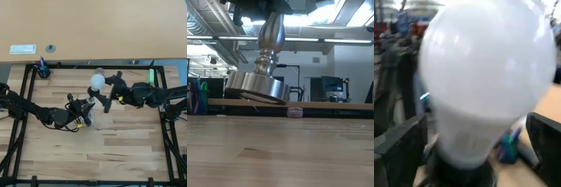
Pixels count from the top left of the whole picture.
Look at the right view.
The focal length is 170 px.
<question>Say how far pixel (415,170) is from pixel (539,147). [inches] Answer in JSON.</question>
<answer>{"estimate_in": 2.6}</answer>
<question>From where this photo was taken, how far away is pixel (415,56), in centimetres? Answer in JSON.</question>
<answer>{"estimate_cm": 41.7}</answer>
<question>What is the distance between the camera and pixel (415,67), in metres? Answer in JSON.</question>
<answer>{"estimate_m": 0.427}</answer>
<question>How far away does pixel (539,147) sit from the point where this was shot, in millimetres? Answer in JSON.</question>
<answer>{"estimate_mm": 93}</answer>
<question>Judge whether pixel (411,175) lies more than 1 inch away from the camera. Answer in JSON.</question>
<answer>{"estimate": true}</answer>
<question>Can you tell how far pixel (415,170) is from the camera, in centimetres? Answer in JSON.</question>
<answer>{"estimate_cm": 8.3}</answer>
